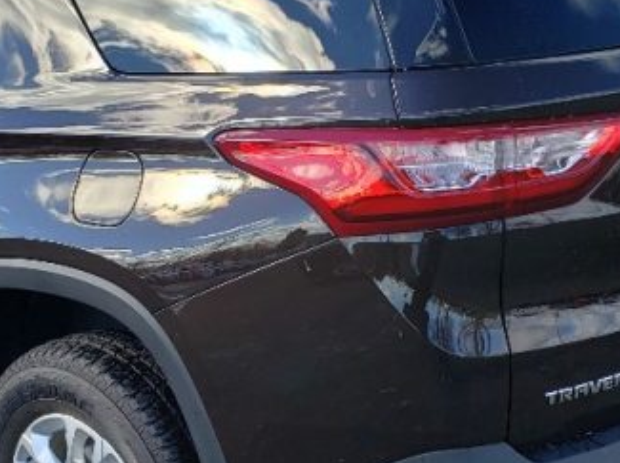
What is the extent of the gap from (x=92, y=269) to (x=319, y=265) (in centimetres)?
56

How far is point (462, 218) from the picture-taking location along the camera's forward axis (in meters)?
2.03

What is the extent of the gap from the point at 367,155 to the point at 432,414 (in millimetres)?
489

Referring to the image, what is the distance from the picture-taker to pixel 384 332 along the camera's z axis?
6.73ft

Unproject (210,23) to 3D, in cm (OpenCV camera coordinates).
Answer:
(-21, -44, 237)

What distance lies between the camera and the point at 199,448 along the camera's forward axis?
227 cm

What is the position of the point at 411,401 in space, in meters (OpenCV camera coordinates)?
(0.18, 0.31, 2.07)

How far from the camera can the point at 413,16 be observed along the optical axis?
2.11m

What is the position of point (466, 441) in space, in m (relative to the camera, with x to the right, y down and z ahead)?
(0.29, 0.39, 2.08)

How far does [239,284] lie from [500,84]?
0.61 m

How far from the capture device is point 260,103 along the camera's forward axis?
2182 mm

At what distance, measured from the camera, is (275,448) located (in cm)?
218

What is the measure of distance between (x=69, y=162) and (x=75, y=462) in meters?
0.71

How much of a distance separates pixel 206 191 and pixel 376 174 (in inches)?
14.2

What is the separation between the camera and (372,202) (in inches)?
80.2

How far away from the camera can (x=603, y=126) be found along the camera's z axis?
214 centimetres

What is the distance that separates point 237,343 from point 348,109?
0.50 metres

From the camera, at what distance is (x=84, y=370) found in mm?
2445
